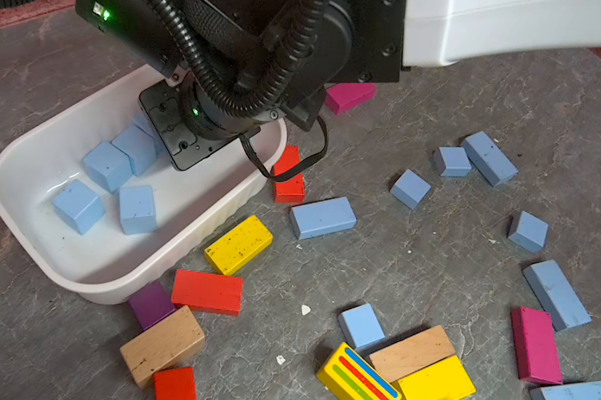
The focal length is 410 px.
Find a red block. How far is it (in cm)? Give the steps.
Position in the image: (209, 292)
Edge pixels: (173, 288), (241, 297)
Size in pixels = √((241 - 173)² + (297 - 288)²) = 69 px
True size ≈ 6.0 cm
Depth = focal length × true size / size in pixels = 410 × 6.0 / 69 = 35.7 cm
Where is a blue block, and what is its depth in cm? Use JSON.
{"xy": [549, 285], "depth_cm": 38.8}
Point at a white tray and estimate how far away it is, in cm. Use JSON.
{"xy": [105, 262], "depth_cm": 36.8}
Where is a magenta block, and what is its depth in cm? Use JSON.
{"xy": [537, 355], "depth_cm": 35.3}
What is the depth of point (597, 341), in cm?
38.1
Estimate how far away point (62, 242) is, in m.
0.37
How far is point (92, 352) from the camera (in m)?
0.33
